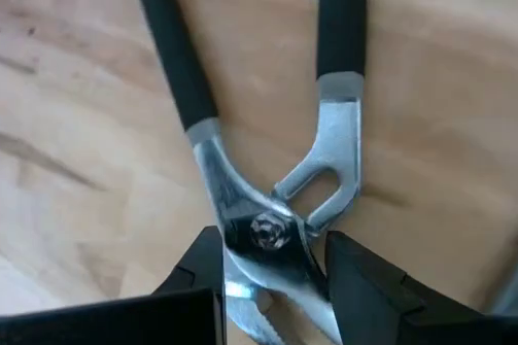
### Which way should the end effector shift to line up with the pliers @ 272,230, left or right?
left

